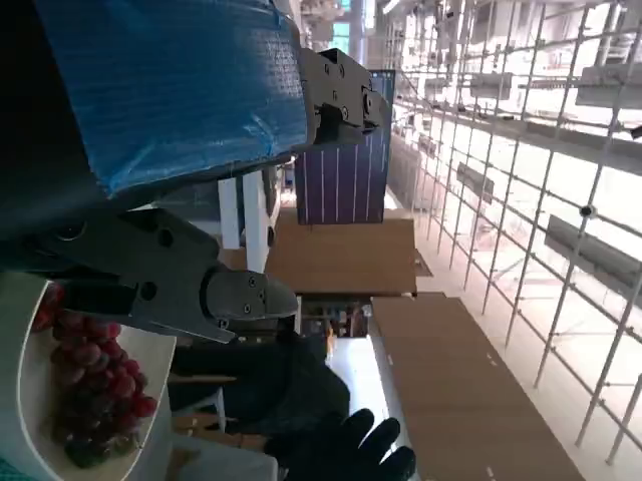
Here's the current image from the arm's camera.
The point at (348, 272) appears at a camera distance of 3206mm.
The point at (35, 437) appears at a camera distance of 286mm.
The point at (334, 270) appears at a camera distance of 3185mm.
